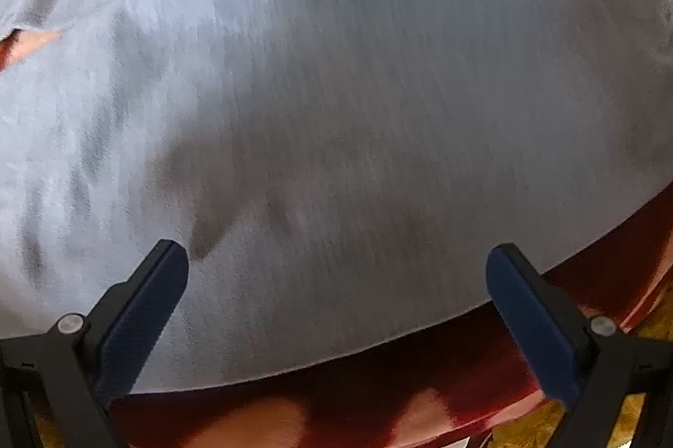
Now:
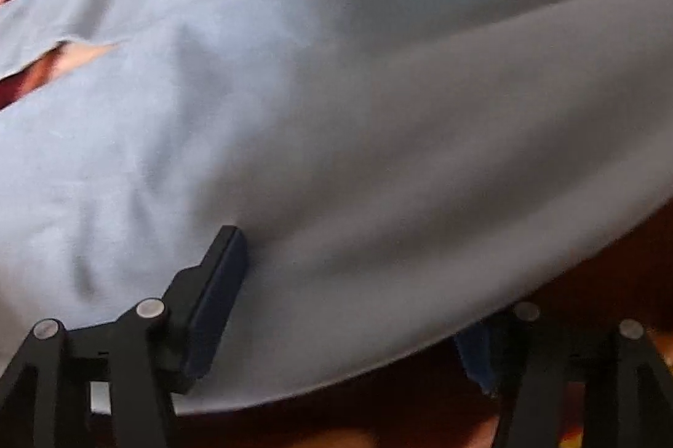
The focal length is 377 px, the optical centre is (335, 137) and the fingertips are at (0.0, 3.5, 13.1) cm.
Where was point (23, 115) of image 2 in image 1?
out of view
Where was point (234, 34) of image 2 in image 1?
[170, 18]
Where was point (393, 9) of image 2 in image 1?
out of view
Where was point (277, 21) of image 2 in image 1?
[210, 5]
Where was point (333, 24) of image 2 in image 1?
[264, 8]
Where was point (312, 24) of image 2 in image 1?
[243, 9]
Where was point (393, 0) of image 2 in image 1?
out of view
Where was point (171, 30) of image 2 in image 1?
[111, 16]
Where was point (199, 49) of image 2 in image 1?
[136, 34]
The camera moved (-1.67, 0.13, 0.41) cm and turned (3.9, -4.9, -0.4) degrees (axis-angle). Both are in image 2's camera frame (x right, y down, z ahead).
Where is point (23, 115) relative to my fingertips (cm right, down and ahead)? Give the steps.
In image 1: out of view, so can't triangulate
Estimated depth ≈ 14.9 cm
Right of the camera ≈ -16.6 cm
Down from the camera ≈ -1.2 cm
From the fingertips = (right, down, depth) - fingertips = (-16.6, -1.2, 14.9) - (0.0, 3.5, 13.1) = (-16.6, -4.7, 1.8) cm
Would closing now pinch that exact spot? no
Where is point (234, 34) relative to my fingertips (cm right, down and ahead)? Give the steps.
In image 1: (170, 18)
Lens distortion: too large to triangulate
Estimated depth ≈ 15.2 cm
Right of the camera ≈ -4.3 cm
Down from the camera ≈ -4.4 cm
From the fingertips = (right, down, depth) - fingertips = (-4.3, -4.4, 15.2) - (0.0, 3.5, 13.1) = (-4.3, -7.9, 2.1) cm
Would closing now pinch that exact spot? no
